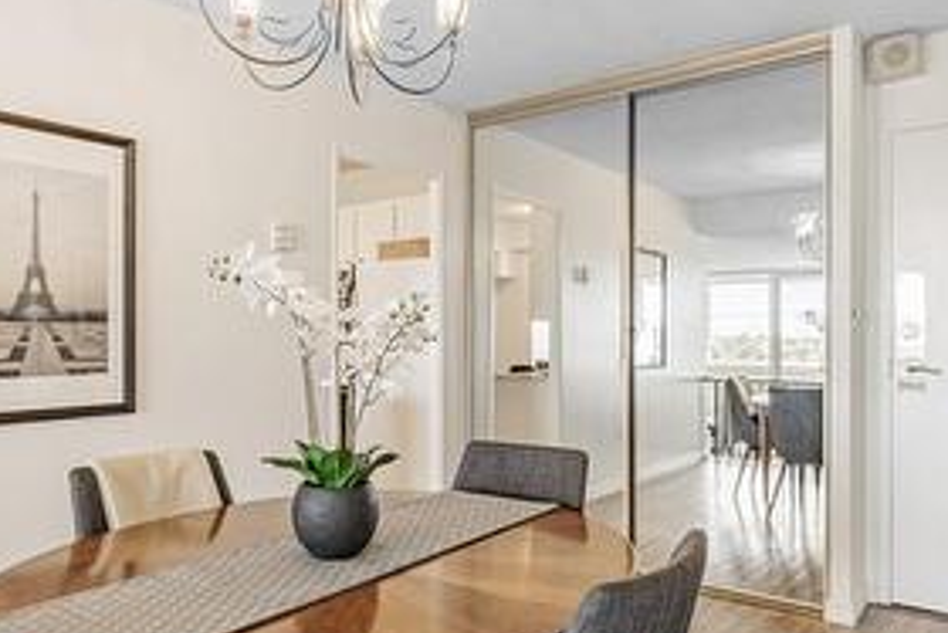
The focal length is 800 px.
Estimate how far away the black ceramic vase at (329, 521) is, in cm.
161.9
